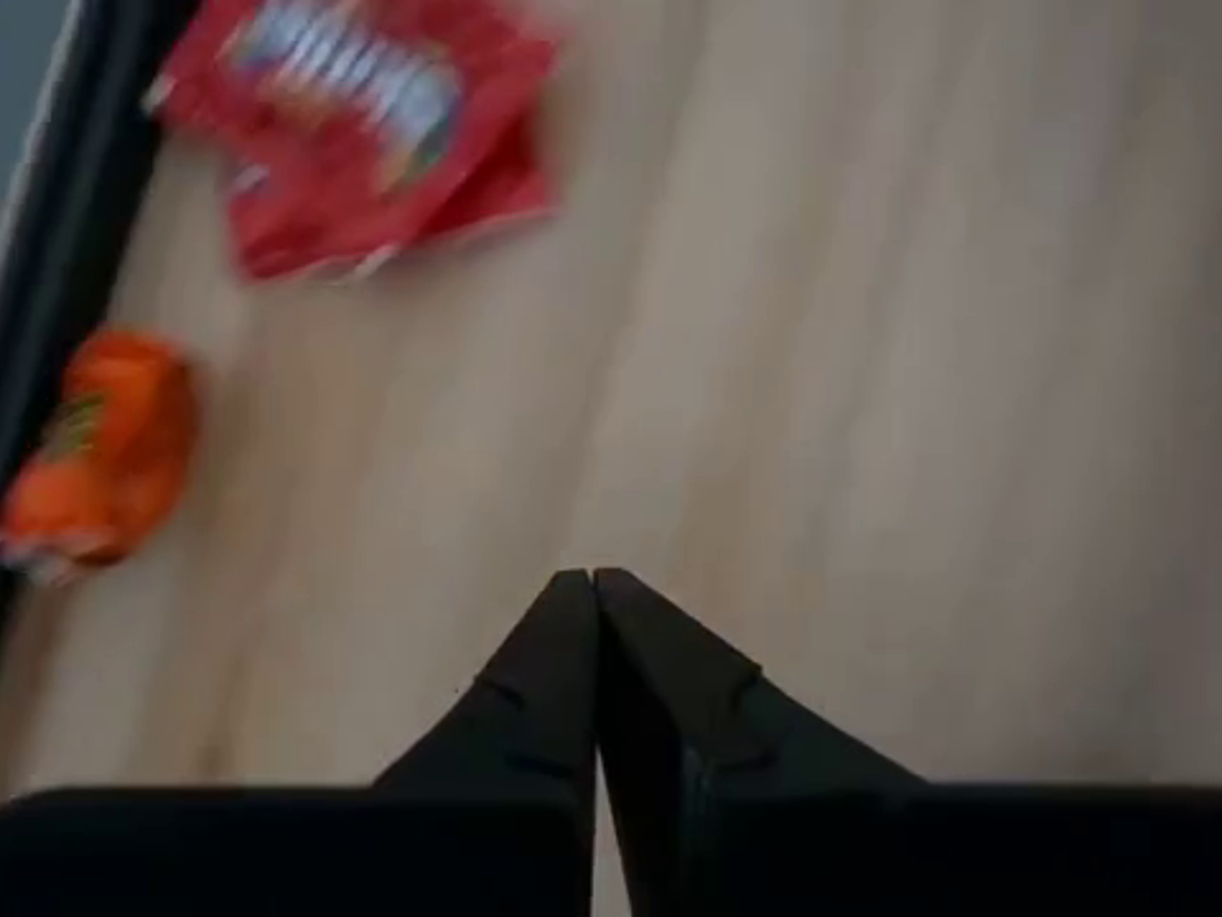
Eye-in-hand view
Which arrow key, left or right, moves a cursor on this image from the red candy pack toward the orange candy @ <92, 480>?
left
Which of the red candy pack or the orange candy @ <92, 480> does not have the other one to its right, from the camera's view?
the red candy pack
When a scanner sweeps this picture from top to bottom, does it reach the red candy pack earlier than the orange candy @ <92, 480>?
yes
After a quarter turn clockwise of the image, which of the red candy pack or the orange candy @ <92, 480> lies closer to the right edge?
the red candy pack
